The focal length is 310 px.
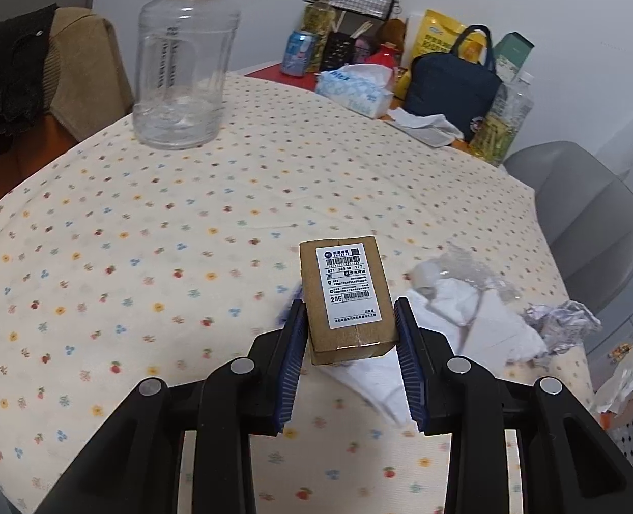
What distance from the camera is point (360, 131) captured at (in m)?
0.497

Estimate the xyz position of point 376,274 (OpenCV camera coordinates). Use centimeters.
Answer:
(2.3, 0.7, 11.9)

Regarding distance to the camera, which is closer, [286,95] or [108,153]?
[108,153]

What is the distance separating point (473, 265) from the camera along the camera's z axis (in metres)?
0.246

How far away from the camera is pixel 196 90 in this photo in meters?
0.302

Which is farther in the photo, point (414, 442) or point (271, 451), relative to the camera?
point (414, 442)

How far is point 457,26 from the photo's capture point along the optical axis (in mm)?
602

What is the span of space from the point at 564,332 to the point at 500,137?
1.635ft

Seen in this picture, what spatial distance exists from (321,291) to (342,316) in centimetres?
1.3

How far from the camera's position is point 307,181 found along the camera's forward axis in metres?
0.350

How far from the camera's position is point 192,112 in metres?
0.317

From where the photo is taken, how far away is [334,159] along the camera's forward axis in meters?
0.402

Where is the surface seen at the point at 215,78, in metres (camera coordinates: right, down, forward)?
(-0.124, -0.204, 0.310)

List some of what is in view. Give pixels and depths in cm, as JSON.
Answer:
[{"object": "small box", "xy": [346, 295], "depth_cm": 11.6}]

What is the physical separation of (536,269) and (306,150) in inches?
14.08

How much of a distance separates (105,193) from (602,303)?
2.712 feet

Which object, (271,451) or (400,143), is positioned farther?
(400,143)

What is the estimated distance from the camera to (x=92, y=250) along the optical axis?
0.207m
